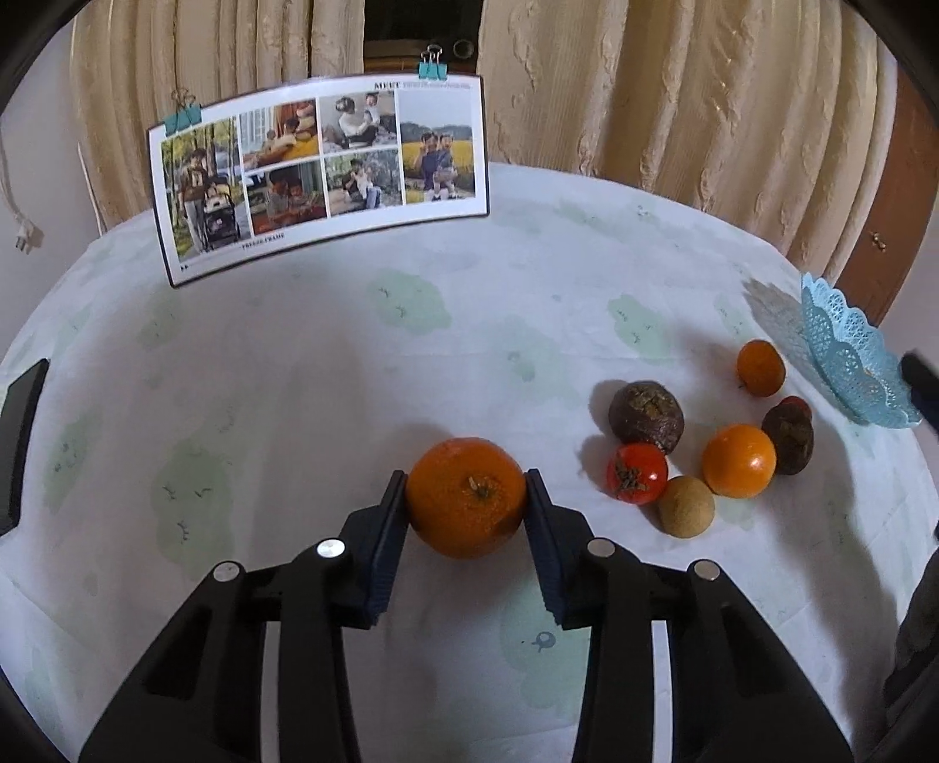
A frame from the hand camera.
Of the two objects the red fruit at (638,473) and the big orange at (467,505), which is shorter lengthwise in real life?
The red fruit
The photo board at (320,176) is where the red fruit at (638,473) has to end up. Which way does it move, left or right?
Left
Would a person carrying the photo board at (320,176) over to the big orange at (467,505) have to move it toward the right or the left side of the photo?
Right
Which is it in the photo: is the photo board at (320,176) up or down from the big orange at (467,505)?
Up
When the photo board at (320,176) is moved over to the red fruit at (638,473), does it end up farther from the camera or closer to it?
Closer
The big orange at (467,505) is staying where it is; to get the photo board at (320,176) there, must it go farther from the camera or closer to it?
Closer
